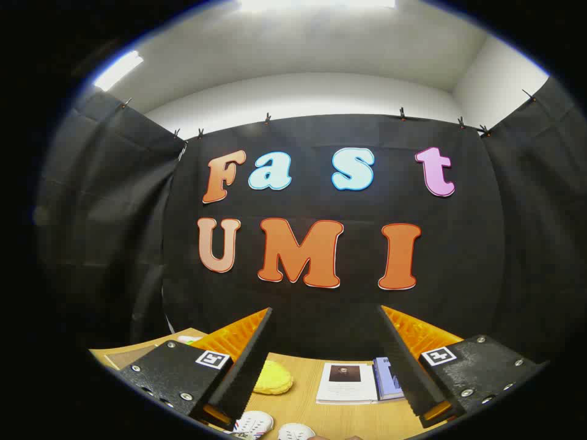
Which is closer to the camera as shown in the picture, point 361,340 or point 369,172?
point 361,340

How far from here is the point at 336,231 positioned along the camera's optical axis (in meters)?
0.838

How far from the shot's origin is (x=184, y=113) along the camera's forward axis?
1.726 m

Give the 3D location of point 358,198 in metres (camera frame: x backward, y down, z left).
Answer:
(-0.853, -0.113, -0.283)

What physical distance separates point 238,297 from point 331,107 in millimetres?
1571

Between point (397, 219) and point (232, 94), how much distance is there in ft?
6.698

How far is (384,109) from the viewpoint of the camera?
118.7 centimetres

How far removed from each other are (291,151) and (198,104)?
168.7cm

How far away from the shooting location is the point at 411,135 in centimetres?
85.2

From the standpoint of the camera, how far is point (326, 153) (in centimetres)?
95.9

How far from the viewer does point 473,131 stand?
2.355ft

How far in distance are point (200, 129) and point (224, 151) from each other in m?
0.561

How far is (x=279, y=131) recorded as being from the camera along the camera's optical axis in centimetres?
109.1

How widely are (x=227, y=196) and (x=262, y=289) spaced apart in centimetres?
59.8

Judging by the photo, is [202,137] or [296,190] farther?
[202,137]

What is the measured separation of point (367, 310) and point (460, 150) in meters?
1.058

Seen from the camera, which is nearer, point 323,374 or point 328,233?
point 323,374

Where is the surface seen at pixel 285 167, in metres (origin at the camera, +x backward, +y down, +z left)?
(-1.004, -0.312, 0.046)

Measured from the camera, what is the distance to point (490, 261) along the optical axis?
57.2 cm

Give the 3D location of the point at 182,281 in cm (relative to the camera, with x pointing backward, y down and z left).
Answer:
(-106.2, 41.8, 70.8)

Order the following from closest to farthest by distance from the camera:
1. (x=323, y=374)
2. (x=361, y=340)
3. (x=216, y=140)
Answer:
(x=323, y=374), (x=361, y=340), (x=216, y=140)

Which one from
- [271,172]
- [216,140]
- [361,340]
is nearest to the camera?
[361,340]

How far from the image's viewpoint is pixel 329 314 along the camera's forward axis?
0.768m
